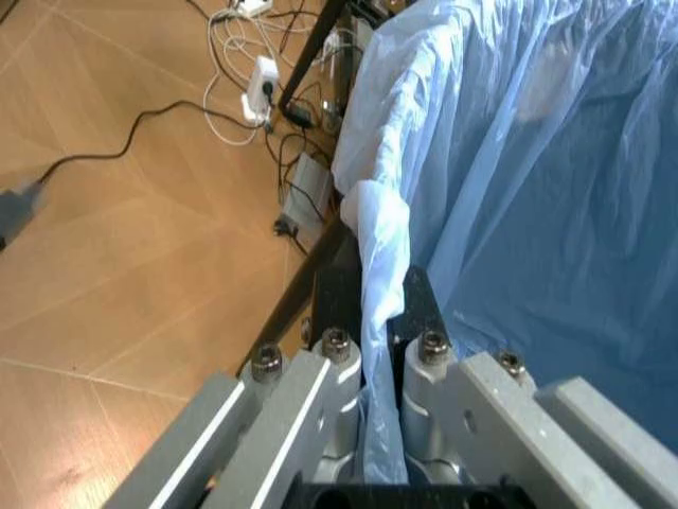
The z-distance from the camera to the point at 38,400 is 63 centimetres.
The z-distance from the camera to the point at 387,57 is 14 centimetres.
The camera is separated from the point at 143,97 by 103 centimetres.
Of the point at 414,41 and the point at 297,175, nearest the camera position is the point at 414,41.
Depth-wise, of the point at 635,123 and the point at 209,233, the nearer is the point at 635,123.
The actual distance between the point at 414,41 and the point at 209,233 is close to 91 centimetres.
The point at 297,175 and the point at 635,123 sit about 105 centimetres from each other.
